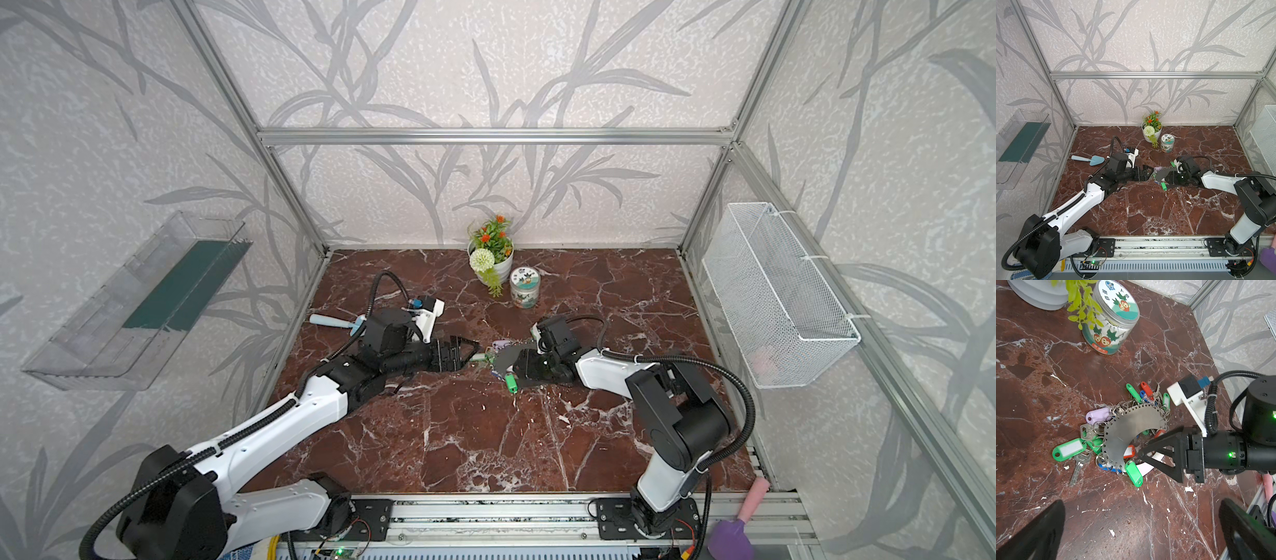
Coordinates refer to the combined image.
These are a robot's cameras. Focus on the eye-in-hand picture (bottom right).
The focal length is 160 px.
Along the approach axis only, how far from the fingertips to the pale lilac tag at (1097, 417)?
about 18.3cm
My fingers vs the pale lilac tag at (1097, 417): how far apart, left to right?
left 7.4cm
